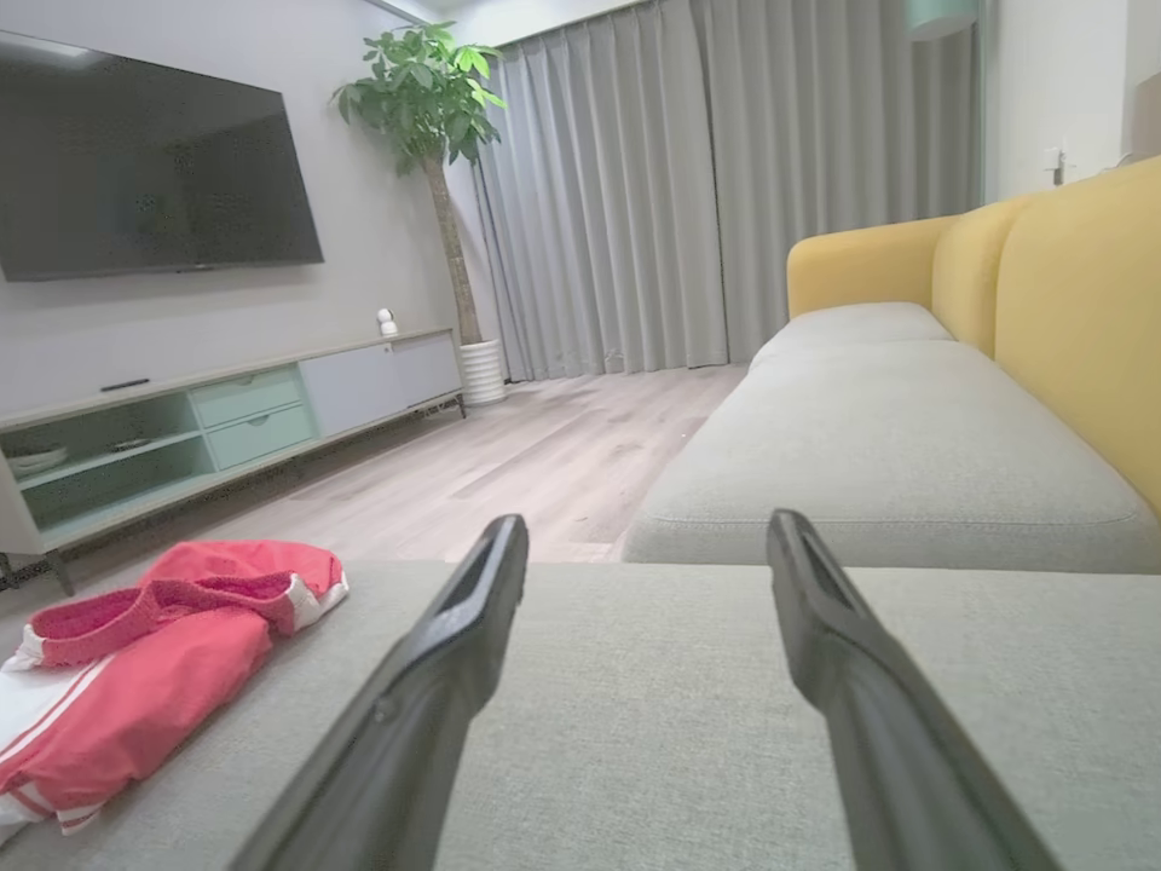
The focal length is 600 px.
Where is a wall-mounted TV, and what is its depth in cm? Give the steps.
Location: (120, 169)
Edges: (114, 55), (127, 273)
Apparent size = sqrt((127 - 114)**2 + (273 - 55)**2) = 218 px
Actual size ~ 75.9 cm
Distance = focal length * actual size / apparent size = 600 * 75.9 / 218 = 208.9 cm
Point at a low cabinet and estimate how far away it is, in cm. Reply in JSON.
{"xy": [191, 436], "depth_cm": 197.5}
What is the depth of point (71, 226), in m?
1.84
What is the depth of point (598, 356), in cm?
416.2
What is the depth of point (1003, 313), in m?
1.33
